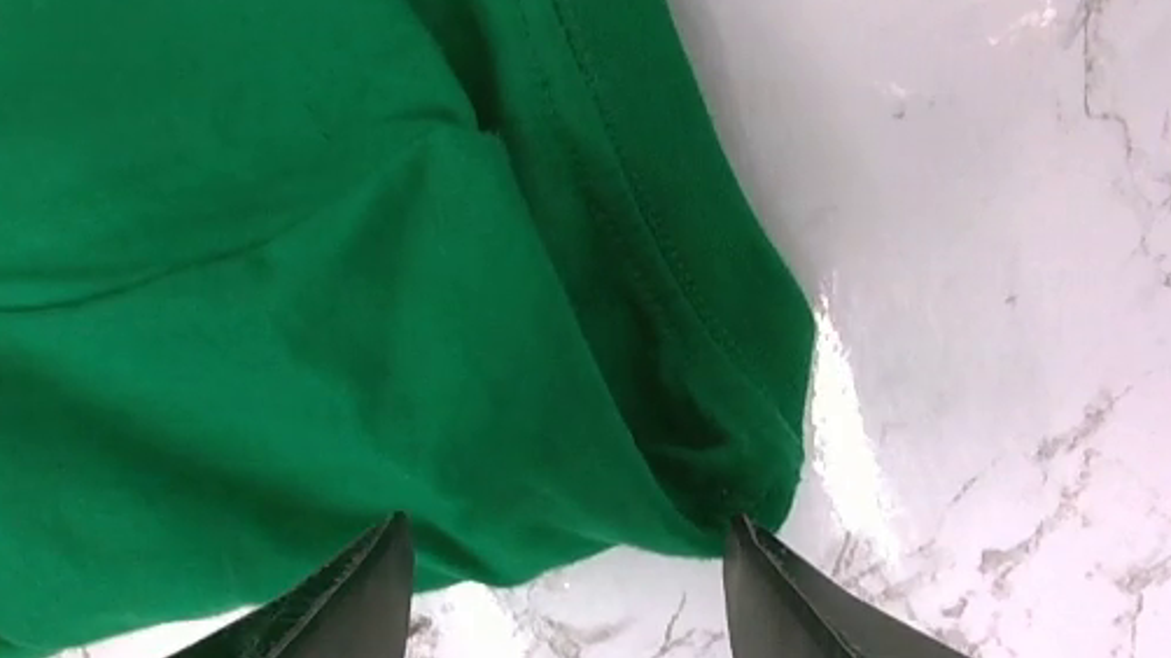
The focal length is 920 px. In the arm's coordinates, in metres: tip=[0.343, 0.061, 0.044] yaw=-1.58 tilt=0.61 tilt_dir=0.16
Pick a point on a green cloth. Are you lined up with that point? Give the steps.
Green cloth: pixel (288, 199)
Going straight down, the gripper lands at: (577, 503)
Error right in the image ~ -0.053 m
Error up in the image ~ 0.055 m
Image right, in the arm's axes = (cos(yaw), sin(yaw)) = (cos(-1.58), sin(-1.58)) = (-0.009, -1.000)
Image up, in the arm's axes = (-sin(yaw), cos(yaw)) = (1.000, -0.009)
Move = error right * image right + error up * image up = -0.053 * (-0.009, -1.000) + 0.055 * (1.000, -0.009) = (0.055, 0.053) m
Goal = tip + move = (0.343, 0.061) + (0.055, 0.053) = (0.398, 0.114) m
Length of the move = sqrt(0.055**2 + 0.053**2) = 0.076 m
Lined up (within 0.02 m)? 0.076 >= 0.02, so no
